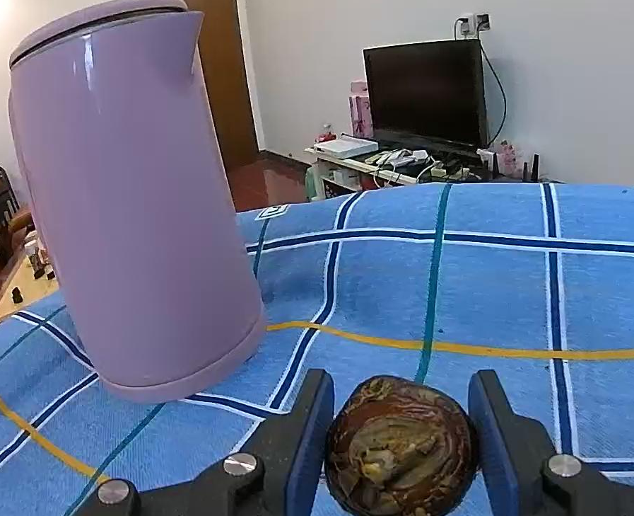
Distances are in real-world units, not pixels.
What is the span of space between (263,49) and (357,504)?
4199mm

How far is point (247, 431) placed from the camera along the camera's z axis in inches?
8.40

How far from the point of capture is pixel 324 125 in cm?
309.5

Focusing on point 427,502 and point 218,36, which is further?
point 218,36

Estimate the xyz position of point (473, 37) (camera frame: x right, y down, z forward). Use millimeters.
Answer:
(600, -908, 1530)

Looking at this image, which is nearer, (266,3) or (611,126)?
(611,126)

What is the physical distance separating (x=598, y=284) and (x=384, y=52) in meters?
1.97

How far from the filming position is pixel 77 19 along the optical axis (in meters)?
0.17

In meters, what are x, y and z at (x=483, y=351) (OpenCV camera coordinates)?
(0.096, 0.055, 0.235)

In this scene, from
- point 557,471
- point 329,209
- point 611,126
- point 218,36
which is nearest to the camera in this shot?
point 557,471

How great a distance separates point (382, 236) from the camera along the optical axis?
0.31 metres

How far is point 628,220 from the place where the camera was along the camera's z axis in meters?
0.24

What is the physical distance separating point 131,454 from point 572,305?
272mm

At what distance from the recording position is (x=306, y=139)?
11.378 feet

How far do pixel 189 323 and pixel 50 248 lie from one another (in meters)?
0.10

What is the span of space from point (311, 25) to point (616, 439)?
3.17 metres

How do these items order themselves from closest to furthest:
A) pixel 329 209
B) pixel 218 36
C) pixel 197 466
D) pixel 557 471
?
1. pixel 557 471
2. pixel 197 466
3. pixel 329 209
4. pixel 218 36

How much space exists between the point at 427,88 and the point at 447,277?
1.70 metres

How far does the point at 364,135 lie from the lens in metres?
2.42

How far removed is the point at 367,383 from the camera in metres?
0.11

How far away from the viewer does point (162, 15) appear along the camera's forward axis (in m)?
0.19

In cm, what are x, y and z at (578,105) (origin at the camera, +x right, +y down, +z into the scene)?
(87.5, -54.2, 123.3)
